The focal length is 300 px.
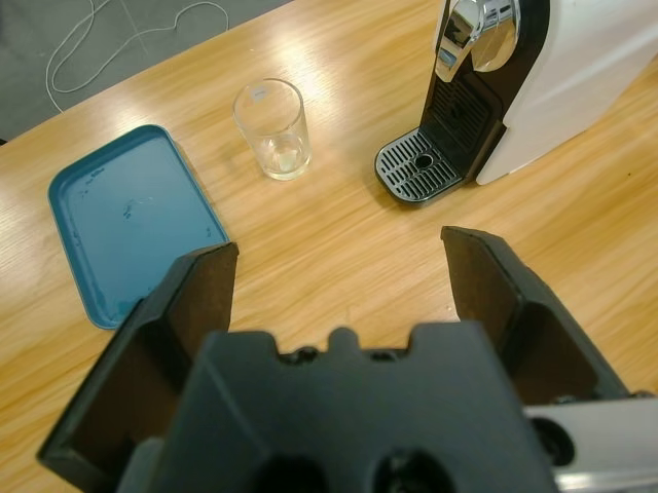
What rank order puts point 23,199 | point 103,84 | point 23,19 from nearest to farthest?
1. point 23,199
2. point 103,84
3. point 23,19

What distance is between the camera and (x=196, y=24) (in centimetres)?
155.0

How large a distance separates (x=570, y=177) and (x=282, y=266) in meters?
0.349

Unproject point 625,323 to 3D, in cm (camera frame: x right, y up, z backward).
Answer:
(29.0, -5.7, -30.1)

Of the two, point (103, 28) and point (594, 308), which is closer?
point (594, 308)

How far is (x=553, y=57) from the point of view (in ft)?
0.635

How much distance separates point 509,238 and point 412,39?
31.8 cm

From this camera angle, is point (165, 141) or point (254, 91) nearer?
point (254, 91)

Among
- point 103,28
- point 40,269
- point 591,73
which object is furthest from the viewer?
point 103,28

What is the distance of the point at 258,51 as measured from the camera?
1.447 feet

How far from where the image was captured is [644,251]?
1.052ft

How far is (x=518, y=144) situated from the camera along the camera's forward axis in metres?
0.293

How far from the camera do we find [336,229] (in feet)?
1.156

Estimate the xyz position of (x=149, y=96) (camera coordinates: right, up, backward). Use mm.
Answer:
(-264, 242, -430)

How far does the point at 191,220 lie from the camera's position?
36.6cm

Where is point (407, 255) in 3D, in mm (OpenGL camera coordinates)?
(79, 12, -338)

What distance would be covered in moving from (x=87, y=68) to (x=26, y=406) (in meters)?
1.908

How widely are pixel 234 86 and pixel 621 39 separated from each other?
41.9 centimetres

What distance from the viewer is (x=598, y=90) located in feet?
0.906

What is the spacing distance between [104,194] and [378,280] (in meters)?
0.361

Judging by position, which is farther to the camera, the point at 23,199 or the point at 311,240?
the point at 23,199

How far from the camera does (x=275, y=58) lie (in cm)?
43.6

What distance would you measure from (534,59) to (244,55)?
395mm
